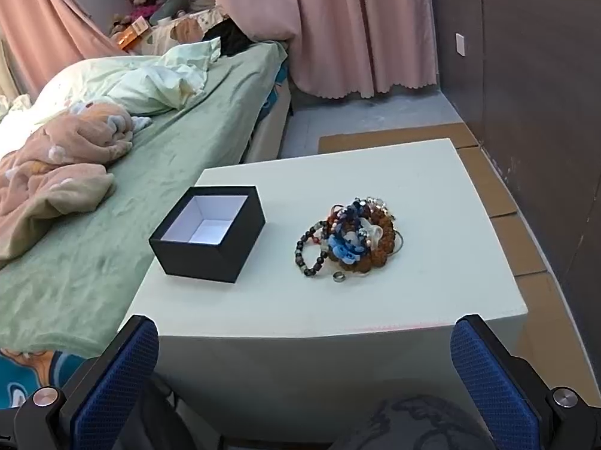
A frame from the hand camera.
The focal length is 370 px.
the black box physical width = 5 in
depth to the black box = 20 in
